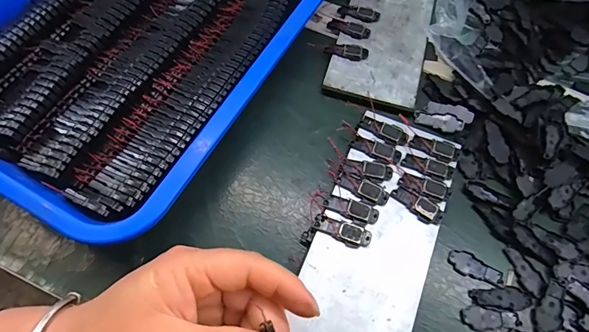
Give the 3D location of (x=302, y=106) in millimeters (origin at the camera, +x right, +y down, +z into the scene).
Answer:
(7, -52, 342)

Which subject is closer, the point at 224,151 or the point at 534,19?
the point at 224,151

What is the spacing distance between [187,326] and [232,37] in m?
0.232

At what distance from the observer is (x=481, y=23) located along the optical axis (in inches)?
15.00

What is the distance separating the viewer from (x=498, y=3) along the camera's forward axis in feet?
1.286

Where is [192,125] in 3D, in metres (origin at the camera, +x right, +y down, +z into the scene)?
(-0.075, -0.029, 0.290)

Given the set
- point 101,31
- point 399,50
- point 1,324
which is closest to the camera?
point 1,324

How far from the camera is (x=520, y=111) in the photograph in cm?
33.5

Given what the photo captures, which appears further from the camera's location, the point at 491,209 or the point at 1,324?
the point at 491,209

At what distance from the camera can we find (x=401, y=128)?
12.31 inches

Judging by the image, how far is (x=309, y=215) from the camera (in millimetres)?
298

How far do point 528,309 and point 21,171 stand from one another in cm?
36.4

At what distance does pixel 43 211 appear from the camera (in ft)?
0.817

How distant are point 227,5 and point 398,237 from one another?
9.77 inches

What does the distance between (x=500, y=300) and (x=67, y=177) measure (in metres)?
0.311

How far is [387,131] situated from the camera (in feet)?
1.024

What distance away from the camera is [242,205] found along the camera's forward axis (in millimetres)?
299

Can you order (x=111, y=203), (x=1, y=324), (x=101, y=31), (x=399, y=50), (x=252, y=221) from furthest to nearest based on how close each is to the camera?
(x=399, y=50)
(x=101, y=31)
(x=252, y=221)
(x=111, y=203)
(x=1, y=324)

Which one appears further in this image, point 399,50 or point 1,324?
point 399,50

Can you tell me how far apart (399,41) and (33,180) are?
317mm

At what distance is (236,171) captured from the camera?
311 millimetres

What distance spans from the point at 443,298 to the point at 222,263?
166 millimetres

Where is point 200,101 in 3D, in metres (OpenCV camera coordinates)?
(-0.071, -0.049, 0.300)
